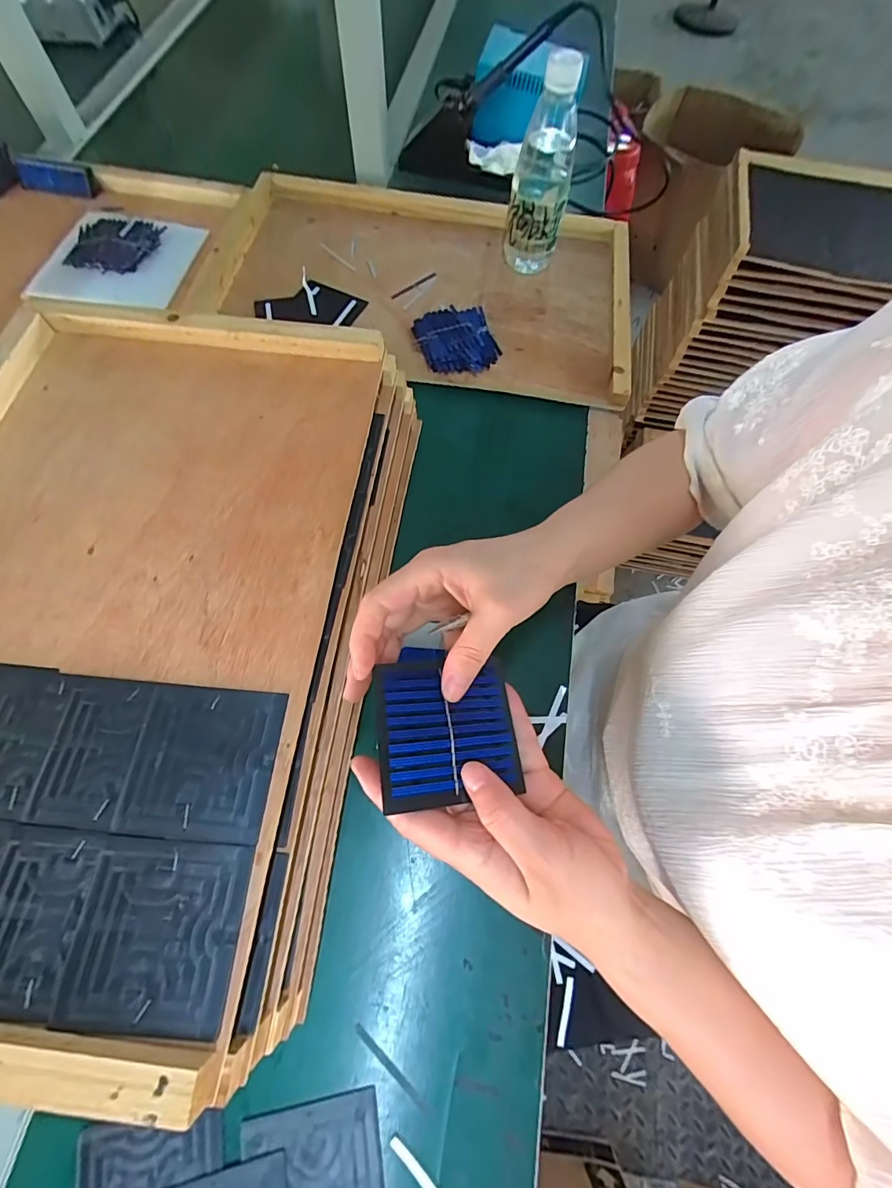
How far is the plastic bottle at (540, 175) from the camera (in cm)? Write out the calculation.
Edges: (564, 48), (525, 274)
Real size ≈ 25.5 cm
Size in pixels = √((564 - 525)² + (274 - 48)²) = 229 px
Focal length ≈ 460 px
Distance from the camera = focal length × real size / size in pixels = 460 × 25.5 / 229 = 51.2 cm
